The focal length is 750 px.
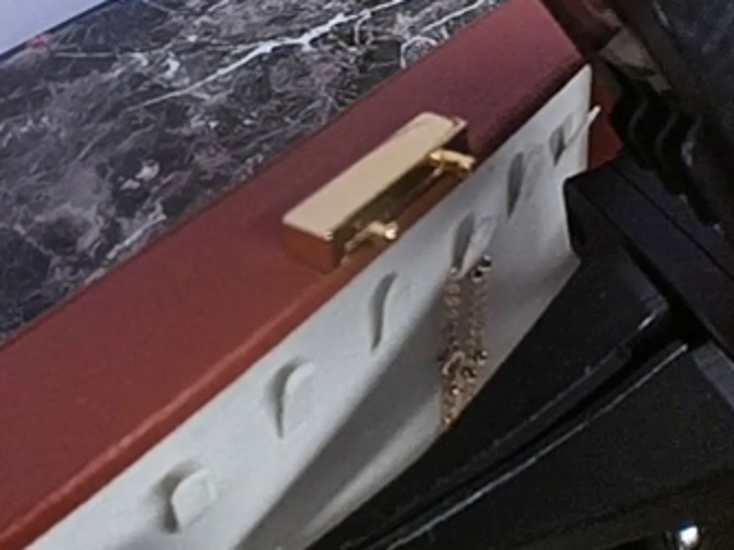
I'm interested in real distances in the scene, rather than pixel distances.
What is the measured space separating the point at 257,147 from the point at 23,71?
0.609ft

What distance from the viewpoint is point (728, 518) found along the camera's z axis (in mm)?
95

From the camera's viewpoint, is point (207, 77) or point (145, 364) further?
point (207, 77)

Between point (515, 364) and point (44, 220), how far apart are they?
335 millimetres

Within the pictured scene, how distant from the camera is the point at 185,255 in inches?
3.92

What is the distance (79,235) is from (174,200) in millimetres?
56

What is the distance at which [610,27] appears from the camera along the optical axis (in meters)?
0.072

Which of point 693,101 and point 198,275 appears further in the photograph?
point 198,275

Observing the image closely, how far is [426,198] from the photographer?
0.105 metres

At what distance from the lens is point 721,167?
0.070m

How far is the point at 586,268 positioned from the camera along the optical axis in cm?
12.4

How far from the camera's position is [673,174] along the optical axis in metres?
0.078

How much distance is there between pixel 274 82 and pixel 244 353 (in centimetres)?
42.4

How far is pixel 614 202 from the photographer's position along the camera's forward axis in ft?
0.426

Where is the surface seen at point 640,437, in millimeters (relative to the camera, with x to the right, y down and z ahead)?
(38, 23, 99)

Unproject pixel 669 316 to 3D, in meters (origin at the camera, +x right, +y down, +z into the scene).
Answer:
(0.047, 0.007, 0.111)

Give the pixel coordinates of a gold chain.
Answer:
(461, 345)

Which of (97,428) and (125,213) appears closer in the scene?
(97,428)
